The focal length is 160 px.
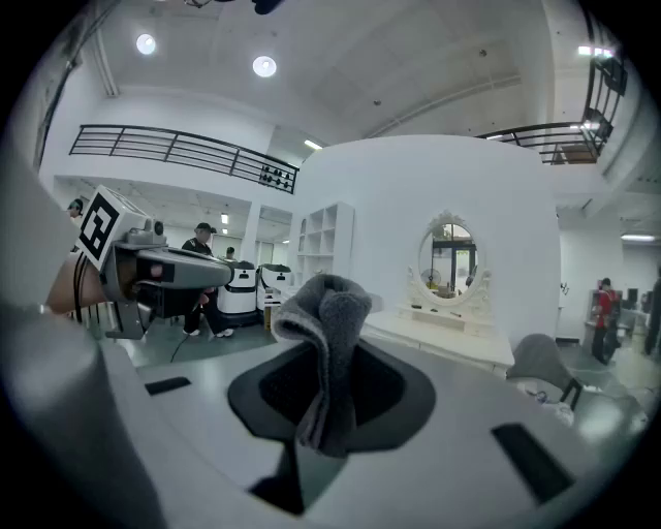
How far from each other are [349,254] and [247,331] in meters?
1.99

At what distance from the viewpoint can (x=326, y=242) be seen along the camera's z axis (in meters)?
1.90

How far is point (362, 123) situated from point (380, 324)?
5.18 m

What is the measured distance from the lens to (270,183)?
324.1cm

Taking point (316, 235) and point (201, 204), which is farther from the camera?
point (201, 204)

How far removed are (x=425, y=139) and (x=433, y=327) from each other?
5.296 feet

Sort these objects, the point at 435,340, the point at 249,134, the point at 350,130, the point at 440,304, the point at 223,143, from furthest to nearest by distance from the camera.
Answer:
the point at 350,130
the point at 249,134
the point at 223,143
the point at 440,304
the point at 435,340

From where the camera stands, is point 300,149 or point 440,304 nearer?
point 440,304

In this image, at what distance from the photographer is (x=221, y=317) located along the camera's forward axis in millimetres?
2060

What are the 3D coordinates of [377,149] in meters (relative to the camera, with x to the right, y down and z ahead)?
(0.512, -1.336, 1.597)

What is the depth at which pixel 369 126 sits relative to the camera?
3.72m

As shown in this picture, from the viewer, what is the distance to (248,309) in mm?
2383

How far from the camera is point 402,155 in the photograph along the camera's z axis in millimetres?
1328

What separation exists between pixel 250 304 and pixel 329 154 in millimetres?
2960

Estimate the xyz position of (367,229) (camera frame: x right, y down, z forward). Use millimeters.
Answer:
(355, -340, 1659)

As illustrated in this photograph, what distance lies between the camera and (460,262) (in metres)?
0.94

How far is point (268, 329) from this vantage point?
2.33m
